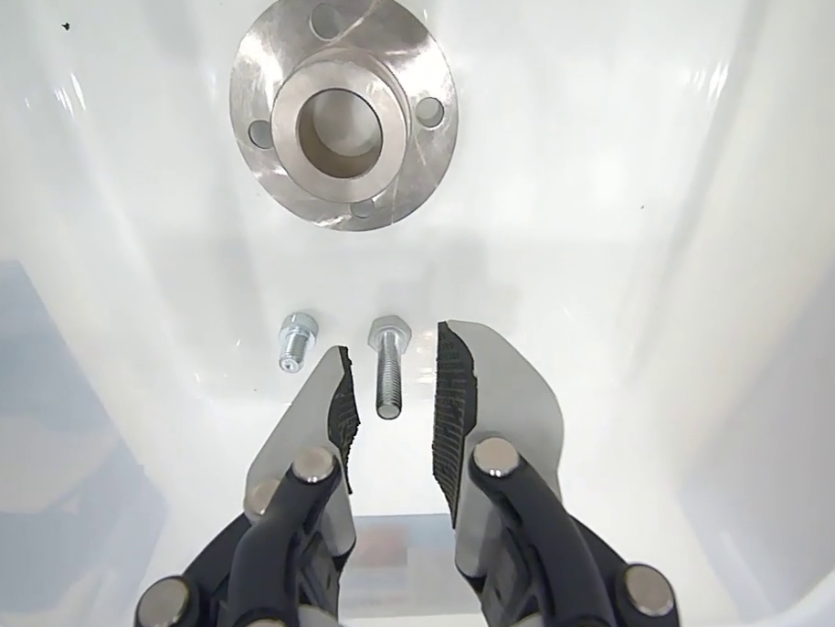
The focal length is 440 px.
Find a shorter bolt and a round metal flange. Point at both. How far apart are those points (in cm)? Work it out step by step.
Shorter bolt: at (296, 337), depth ≈ 14.6 cm
Round metal flange: at (342, 132), depth ≈ 9.9 cm
Difference across the image ≈ 5.1 cm
Depth difference = 14.6 - 9.9 = 4.7 cm
Straight-line distance = √(difference across the image² + depth difference²) = √(5.1² + 4.7²) = 6.9 cm
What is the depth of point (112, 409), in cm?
16.8
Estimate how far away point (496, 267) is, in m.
0.143
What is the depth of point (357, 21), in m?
0.095
